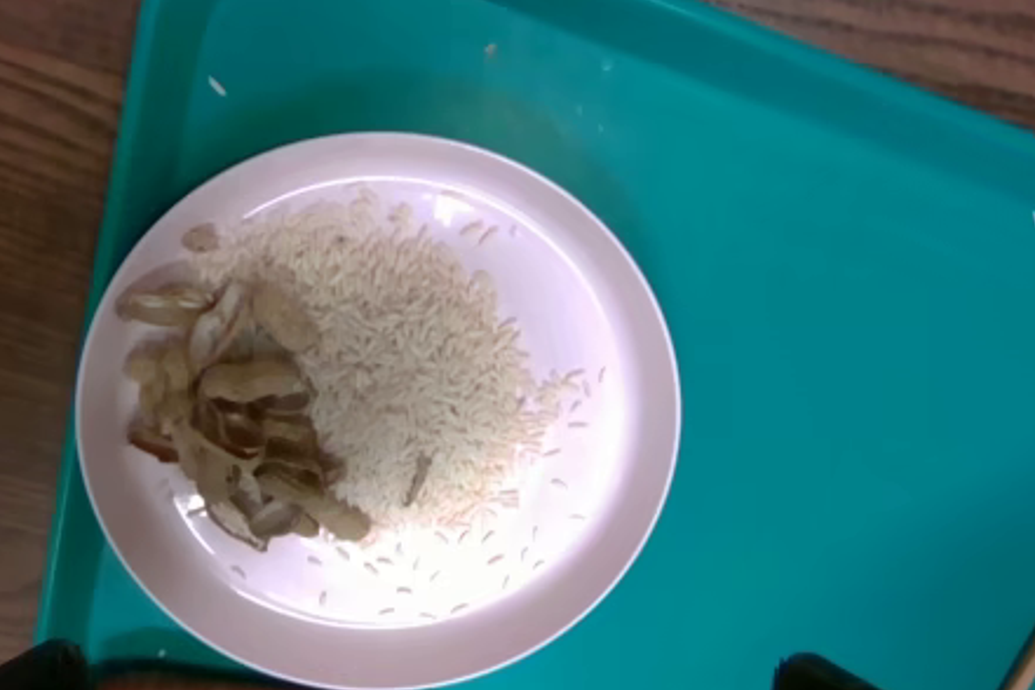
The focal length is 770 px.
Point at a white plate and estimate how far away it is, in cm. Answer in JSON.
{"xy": [329, 625], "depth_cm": 27.6}
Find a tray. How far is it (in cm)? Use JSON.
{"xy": [909, 266], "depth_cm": 25.1}
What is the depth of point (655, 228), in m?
0.241
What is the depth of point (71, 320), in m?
0.240
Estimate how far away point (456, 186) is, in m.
0.222
